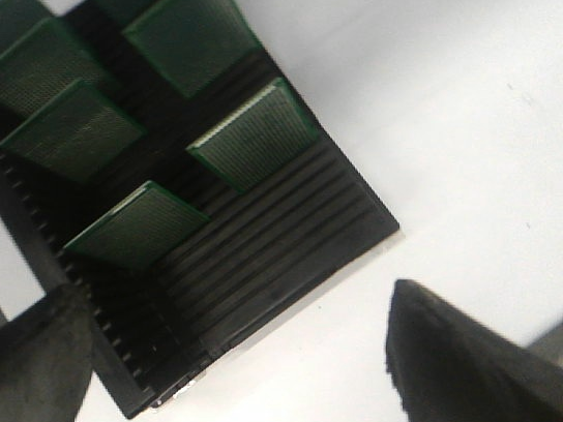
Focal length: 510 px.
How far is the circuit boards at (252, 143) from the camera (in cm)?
28.9
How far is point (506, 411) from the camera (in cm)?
7.1
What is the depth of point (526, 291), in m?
0.326
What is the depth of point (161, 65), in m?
0.306
